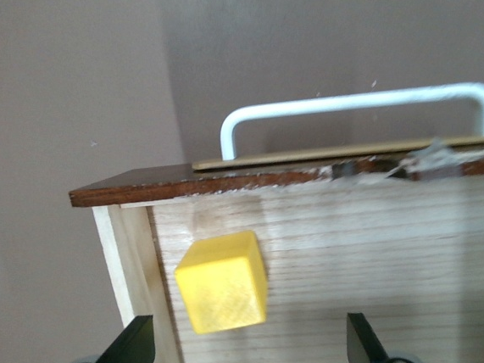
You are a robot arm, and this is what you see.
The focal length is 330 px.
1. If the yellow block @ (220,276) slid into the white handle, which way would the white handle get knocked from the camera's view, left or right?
right
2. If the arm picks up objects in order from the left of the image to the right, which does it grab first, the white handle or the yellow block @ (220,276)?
the yellow block
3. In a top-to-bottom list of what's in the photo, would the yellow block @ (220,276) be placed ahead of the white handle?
no
